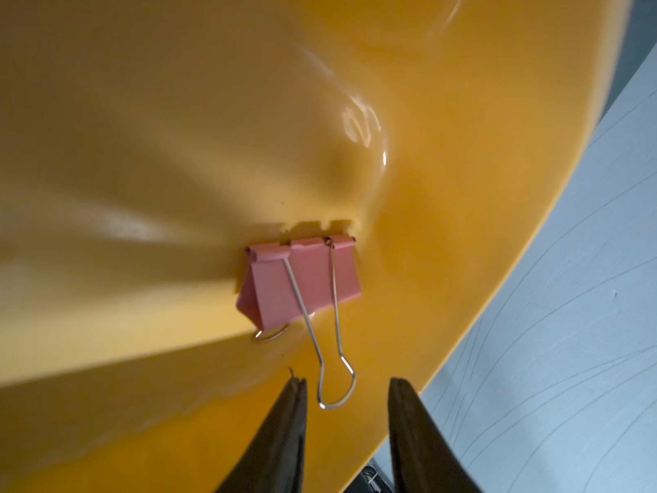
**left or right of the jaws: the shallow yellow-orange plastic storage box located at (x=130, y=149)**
left

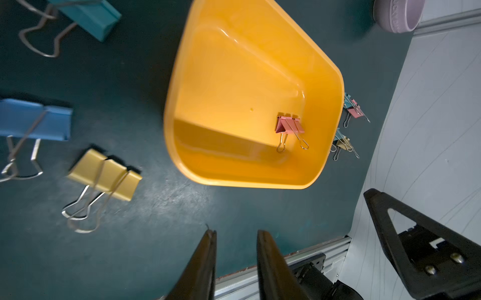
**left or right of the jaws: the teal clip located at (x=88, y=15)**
left

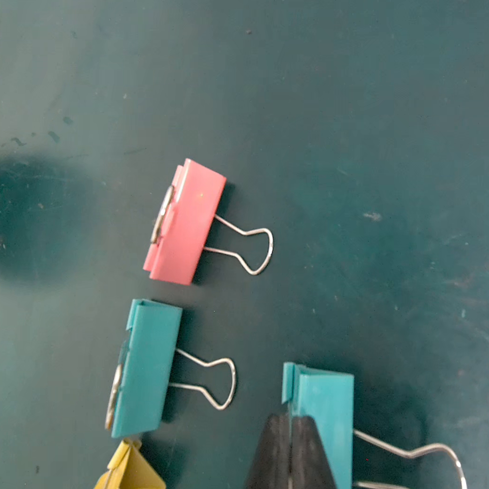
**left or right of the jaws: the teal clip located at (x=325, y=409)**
right

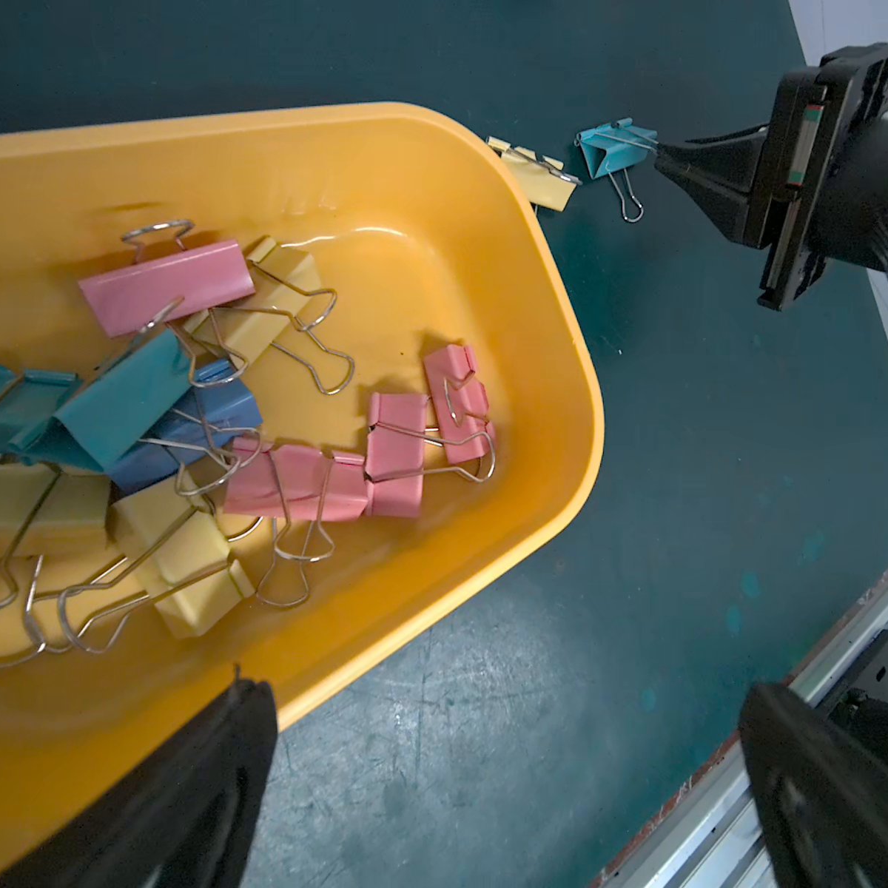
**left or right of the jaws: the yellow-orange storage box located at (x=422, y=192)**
left

